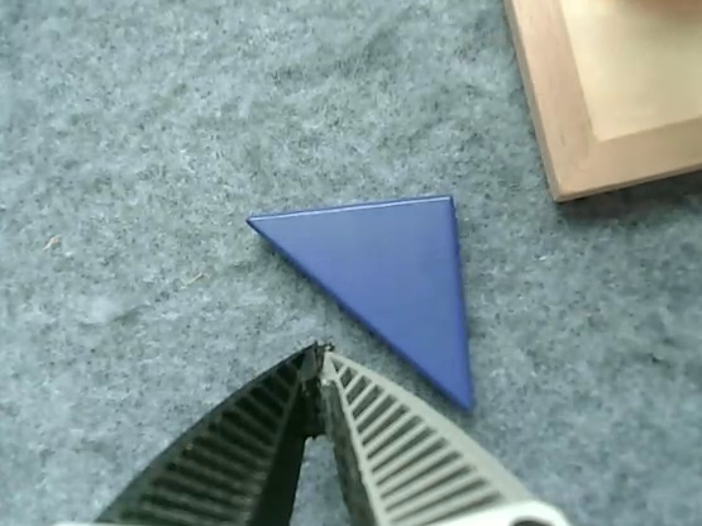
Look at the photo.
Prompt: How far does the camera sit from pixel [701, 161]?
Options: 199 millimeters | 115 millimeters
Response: 115 millimeters

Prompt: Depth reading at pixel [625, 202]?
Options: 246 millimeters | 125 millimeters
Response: 125 millimeters

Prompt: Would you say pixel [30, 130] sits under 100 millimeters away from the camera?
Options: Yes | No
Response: No

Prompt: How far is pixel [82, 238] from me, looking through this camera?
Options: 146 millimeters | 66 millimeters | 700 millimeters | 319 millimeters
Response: 146 millimeters

